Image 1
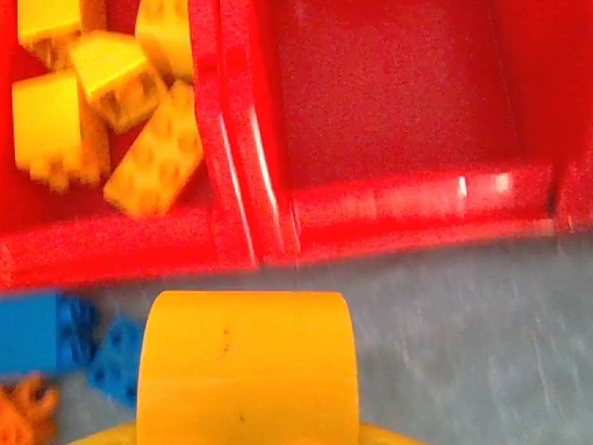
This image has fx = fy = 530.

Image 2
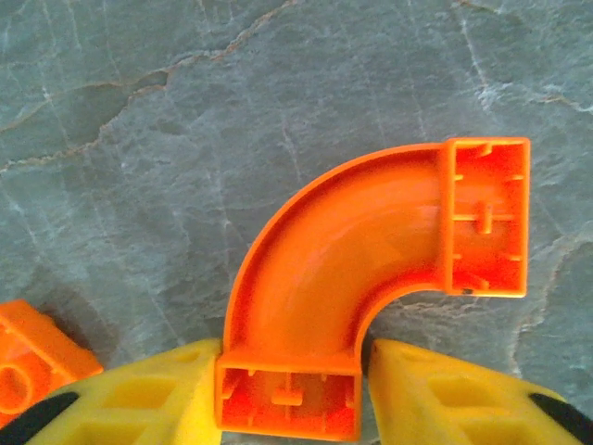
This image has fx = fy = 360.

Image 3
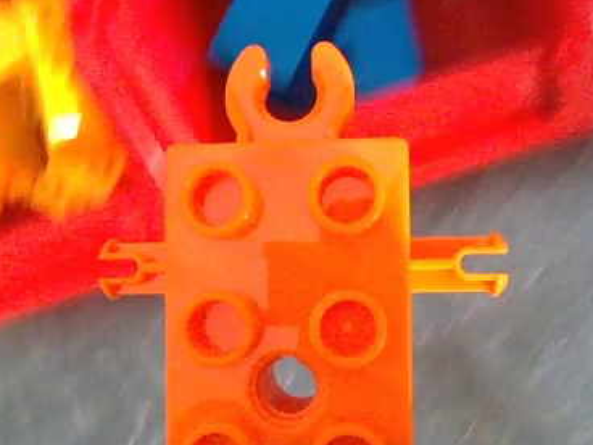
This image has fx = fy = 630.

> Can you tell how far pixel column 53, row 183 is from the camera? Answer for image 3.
Around 24.0cm.
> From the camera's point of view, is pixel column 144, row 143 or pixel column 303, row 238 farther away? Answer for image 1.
Probably pixel column 144, row 143.
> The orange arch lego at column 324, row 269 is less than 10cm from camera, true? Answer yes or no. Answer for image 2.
yes
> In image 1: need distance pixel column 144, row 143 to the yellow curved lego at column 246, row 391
It's about 19.1cm.
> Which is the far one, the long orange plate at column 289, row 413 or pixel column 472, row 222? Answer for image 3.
Pixel column 472, row 222, it's more distant.
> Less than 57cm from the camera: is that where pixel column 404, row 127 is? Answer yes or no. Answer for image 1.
yes
